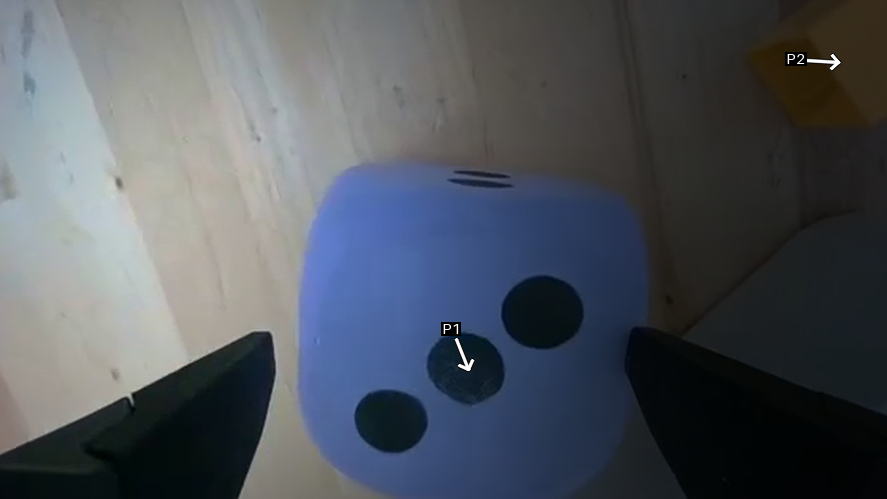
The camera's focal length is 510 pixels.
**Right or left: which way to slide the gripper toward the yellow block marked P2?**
right

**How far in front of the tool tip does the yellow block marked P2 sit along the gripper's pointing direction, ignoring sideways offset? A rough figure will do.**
around 4 centimetres

